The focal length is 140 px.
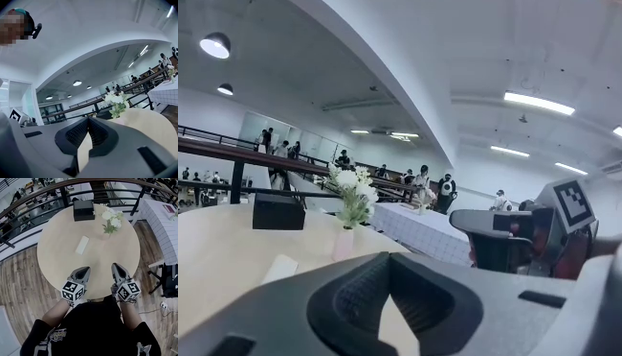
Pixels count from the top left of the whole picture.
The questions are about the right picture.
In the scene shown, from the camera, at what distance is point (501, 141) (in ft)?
14.131

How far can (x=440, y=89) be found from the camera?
267.7 cm

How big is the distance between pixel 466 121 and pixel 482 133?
853 mm

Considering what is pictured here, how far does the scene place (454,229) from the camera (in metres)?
1.255

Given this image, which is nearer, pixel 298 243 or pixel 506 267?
pixel 506 267

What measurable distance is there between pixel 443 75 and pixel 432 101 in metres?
0.716

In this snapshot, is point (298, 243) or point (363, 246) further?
point (363, 246)

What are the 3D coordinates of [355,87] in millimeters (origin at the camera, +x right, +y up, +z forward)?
(-1166, 2447, 3451)

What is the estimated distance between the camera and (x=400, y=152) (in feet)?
17.653

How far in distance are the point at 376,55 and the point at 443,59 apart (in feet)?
6.029

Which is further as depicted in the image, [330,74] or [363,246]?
[330,74]

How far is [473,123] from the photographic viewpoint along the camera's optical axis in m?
4.063

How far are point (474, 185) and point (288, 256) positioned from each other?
5283 mm

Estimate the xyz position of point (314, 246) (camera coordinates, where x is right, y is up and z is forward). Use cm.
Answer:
(-30.0, -24.3, 42.7)

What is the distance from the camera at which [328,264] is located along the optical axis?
0.372m

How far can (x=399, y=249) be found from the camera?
2.088 feet

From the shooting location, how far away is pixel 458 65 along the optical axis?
2.294 metres

